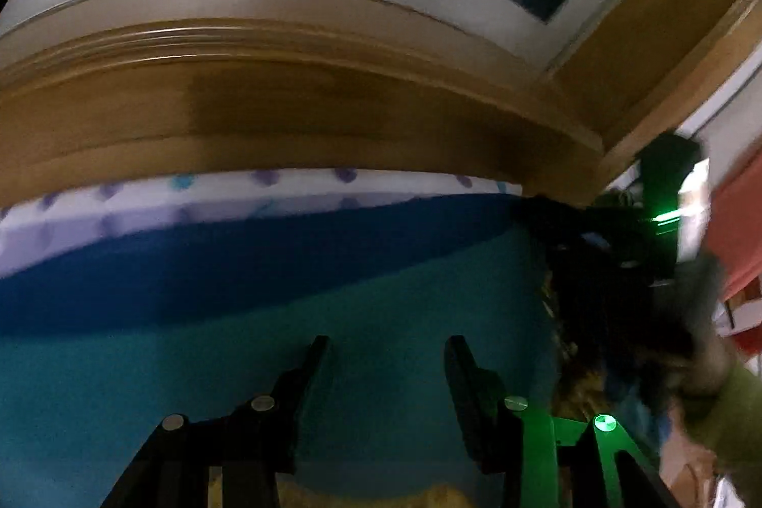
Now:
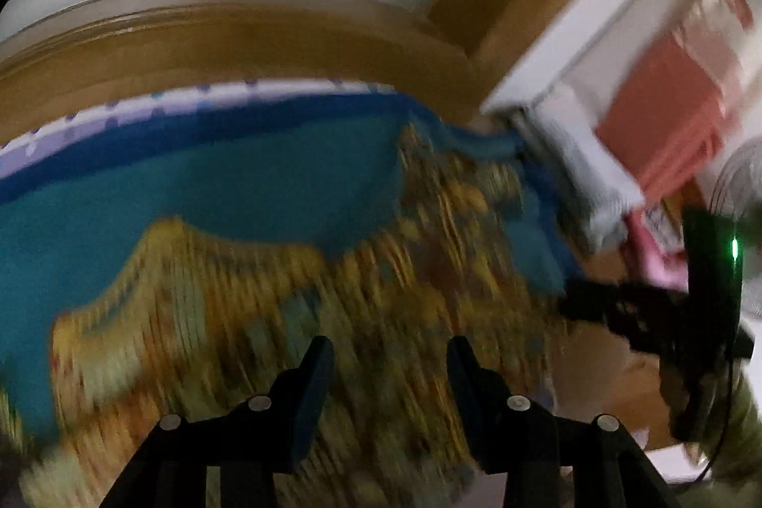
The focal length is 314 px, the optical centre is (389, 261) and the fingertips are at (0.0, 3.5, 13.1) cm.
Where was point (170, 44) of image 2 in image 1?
[211, 92]
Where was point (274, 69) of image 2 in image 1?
[371, 148]
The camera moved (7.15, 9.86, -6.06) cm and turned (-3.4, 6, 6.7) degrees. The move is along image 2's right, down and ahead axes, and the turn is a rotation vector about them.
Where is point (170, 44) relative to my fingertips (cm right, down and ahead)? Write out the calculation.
Match in image 1: (211, 92)
Lens distortion: too large to triangulate
Depth by eye ~ 14.9 cm
Right of the camera ~ -16.7 cm
Down from the camera ~ -16.5 cm
Offset = (right, down, depth) - fingertips = (-16.7, -16.5, 14.9) - (0.0, 3.5, 13.1) = (-16.7, -20.0, 1.8) cm
Between the fingers? no
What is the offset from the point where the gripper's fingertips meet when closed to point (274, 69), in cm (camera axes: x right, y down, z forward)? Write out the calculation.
Match in image 1: (371, 148)
Lens distortion: too large to triangulate
Depth by eye ~ 22.4 cm
Right of the camera ~ -10.1 cm
Down from the camera ~ -16.9 cm
Offset = (right, down, depth) - fingertips = (-10.1, -16.9, 22.4) - (0.0, 3.5, 13.1) = (-10.1, -20.4, 9.3) cm
Between the fingers? no
